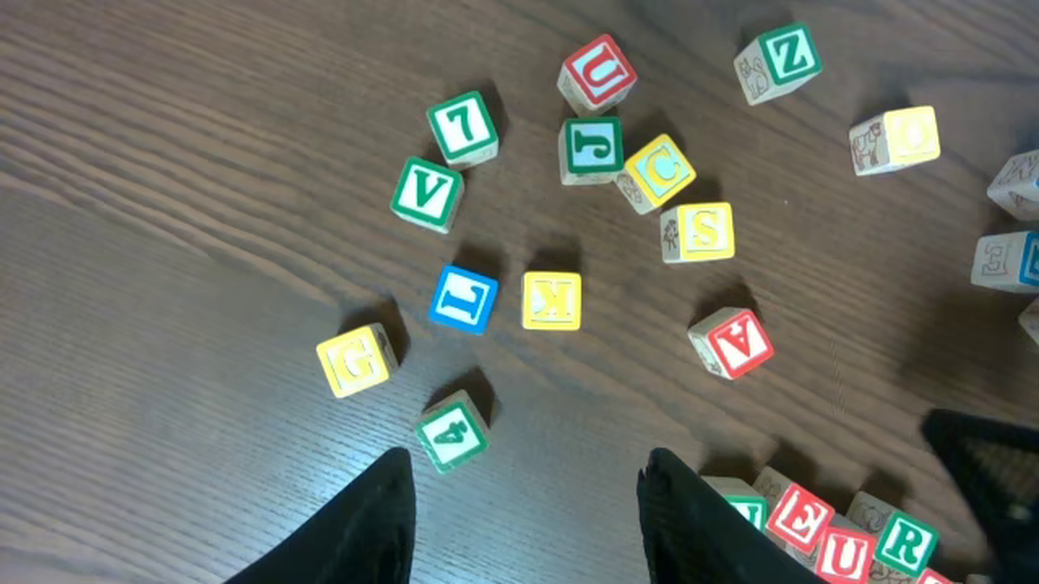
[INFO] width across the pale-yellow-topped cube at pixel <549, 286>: 3.0 cm
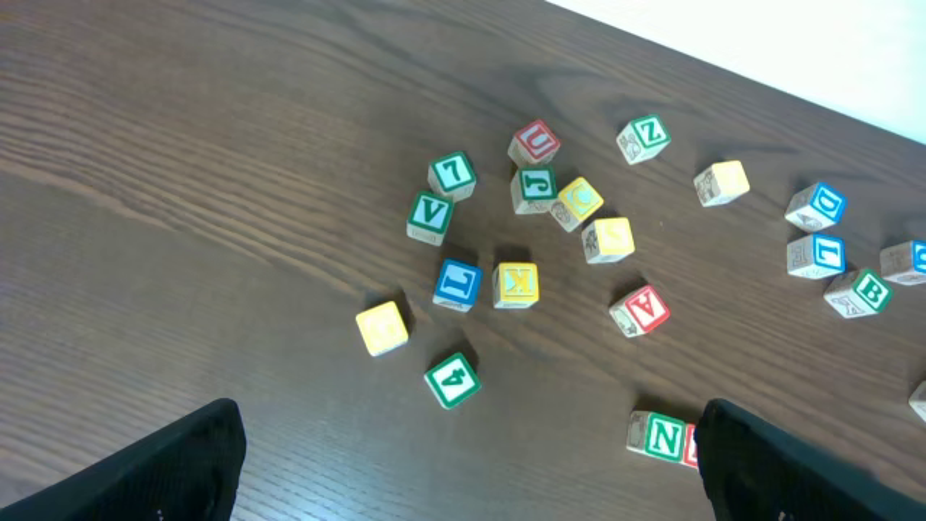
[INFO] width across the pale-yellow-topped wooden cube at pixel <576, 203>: 3.8 cm
